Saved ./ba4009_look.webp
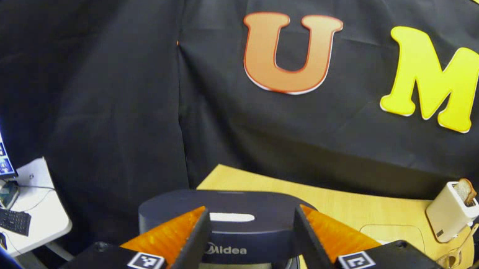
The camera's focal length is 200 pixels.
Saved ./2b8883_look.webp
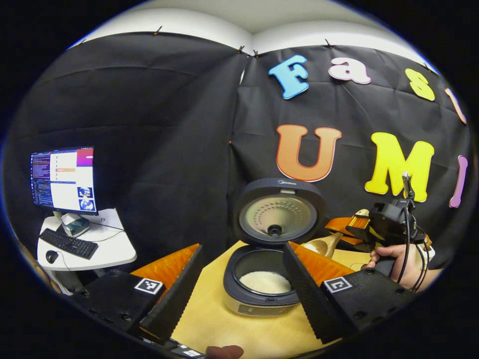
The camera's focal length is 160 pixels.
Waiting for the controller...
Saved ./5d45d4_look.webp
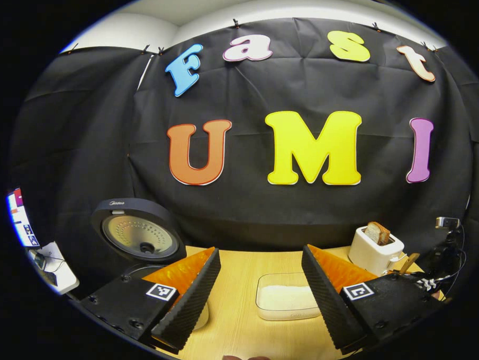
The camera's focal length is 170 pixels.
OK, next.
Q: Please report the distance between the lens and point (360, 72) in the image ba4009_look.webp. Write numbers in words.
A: forty-five centimetres
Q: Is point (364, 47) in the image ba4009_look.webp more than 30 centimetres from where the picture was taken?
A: yep
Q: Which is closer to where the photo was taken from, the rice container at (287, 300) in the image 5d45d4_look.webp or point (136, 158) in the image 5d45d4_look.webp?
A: the rice container at (287, 300) in the image 5d45d4_look.webp
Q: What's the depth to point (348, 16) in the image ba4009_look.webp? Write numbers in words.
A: forty-one centimetres
